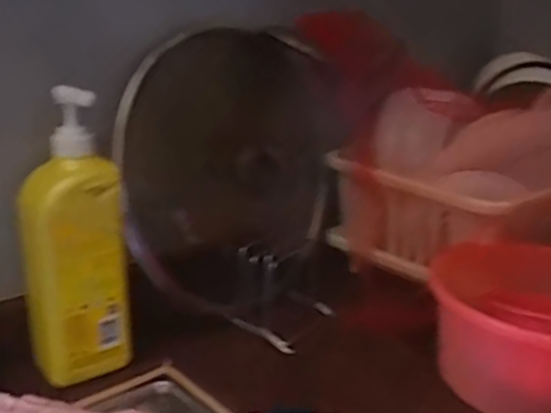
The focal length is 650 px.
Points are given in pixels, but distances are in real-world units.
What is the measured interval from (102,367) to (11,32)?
1.176ft

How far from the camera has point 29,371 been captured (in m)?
0.654

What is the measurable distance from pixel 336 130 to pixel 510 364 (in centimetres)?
40.0

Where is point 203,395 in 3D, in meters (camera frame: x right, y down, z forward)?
(-0.072, 0.188, 0.642)

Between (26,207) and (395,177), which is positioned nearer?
(26,207)

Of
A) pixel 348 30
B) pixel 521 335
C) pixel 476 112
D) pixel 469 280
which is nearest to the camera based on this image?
pixel 521 335

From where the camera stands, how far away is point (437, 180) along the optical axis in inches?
28.84

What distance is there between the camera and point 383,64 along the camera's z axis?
3.523 ft

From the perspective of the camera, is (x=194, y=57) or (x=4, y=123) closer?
(x=4, y=123)

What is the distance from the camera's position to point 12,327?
0.653 metres

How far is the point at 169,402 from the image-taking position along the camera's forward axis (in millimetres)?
646

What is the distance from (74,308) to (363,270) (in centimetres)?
37.1

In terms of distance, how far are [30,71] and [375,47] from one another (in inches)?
21.66

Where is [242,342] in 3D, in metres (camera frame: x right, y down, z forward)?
(-0.037, 0.152, 0.721)

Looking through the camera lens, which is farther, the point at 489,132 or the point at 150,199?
the point at 150,199

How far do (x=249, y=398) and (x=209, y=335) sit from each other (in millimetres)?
82

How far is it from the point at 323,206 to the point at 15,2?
460 millimetres

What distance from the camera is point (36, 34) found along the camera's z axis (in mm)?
662

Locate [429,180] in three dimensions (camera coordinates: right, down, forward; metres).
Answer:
(0.174, -0.030, 0.740)

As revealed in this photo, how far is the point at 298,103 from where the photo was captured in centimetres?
80.3

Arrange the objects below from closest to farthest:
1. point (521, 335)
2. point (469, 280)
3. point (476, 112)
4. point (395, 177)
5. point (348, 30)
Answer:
point (521, 335) < point (469, 280) < point (395, 177) < point (476, 112) < point (348, 30)

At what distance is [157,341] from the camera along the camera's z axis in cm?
73.9

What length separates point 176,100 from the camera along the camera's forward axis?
2.843ft
